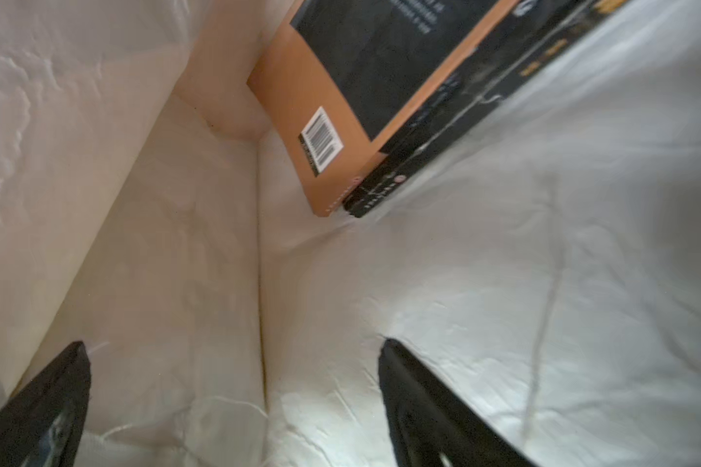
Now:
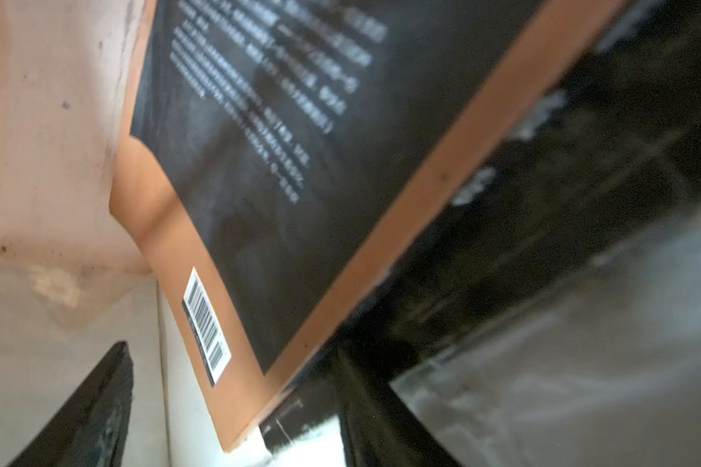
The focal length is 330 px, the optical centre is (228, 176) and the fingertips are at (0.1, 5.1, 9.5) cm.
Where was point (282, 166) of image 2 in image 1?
[422, 17]
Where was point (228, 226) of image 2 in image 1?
[364, 67]
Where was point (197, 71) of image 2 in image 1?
out of view
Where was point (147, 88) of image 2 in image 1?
out of view
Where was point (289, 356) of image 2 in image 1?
[397, 118]
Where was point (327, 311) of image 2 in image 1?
[432, 80]
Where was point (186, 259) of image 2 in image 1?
[313, 104]
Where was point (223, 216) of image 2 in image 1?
[362, 62]
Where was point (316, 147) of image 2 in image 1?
[450, 0]
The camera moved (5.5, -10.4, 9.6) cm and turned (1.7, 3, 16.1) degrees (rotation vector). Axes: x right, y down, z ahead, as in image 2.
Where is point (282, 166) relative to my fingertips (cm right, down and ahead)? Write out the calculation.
Match in image 1: (422, 17)
Lens distortion: small, but non-square pixels can throw off triangulation
Estimated depth ≈ 9.3 cm
Right of the camera = (x - centre x) × depth / focal length = (282 - 228) × 9.3 / 330 = 1.5 cm
Down from the camera = (y - centre y) × depth / focal length = (166 - 176) × 9.3 / 330 = -0.3 cm
From the fingertips = (right, down, depth) - fingertips = (1.5, -0.3, 9.3) - (0.1, 5.1, 9.5) = (1.4, -5.4, -0.2) cm
Between the fingers? no
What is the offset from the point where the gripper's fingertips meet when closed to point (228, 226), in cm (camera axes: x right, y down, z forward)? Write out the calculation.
Match in image 1: (364, 67)
Lens distortion: small, but non-square pixels can throw off triangulation
Estimated depth ≈ 11.9 cm
Right of the camera = (x - centre x) × depth / focal length = (228 - 228) × 11.9 / 330 = 0.0 cm
Down from the camera = (y - centre y) × depth / focal length = (226 - 176) × 11.9 / 330 = 1.8 cm
From the fingertips = (right, down, depth) - fingertips = (0.0, 1.8, 11.9) - (0.1, 5.1, 9.5) = (-0.1, -3.3, 2.4) cm
Between the fingers? no
